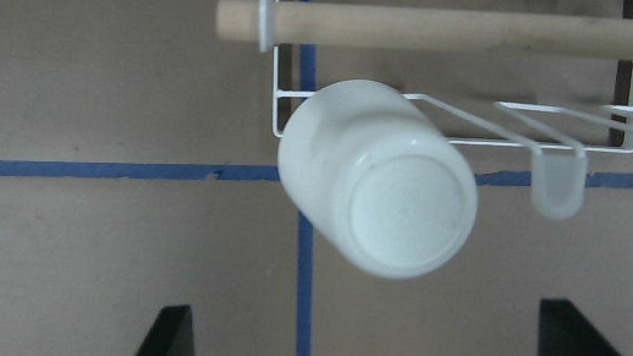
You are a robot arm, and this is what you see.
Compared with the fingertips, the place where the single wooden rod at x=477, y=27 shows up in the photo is higher.
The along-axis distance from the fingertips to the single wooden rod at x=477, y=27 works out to 1.2in.
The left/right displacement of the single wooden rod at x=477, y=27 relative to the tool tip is 1.5in right.
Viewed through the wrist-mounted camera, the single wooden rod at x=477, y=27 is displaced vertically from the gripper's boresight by 3.2in up.
